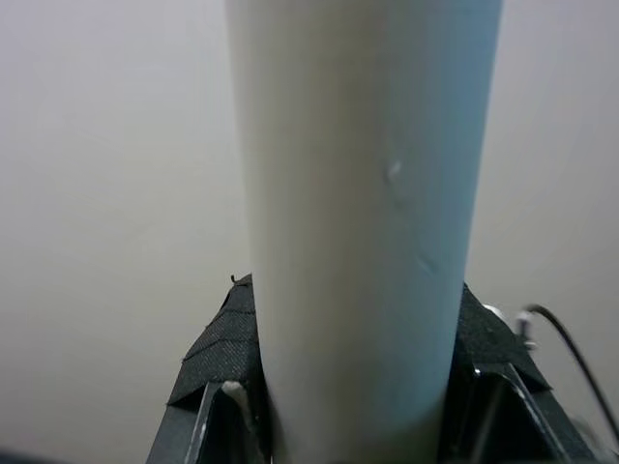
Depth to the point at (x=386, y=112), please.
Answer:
0.052 meters
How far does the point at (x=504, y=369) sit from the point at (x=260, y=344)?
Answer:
0.039 meters
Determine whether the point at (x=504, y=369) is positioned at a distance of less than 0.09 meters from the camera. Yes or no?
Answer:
yes
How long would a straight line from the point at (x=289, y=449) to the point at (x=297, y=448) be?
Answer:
0.002 meters
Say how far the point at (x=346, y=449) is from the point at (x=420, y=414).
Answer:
0.013 meters
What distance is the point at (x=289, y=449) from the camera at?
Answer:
0.069 meters
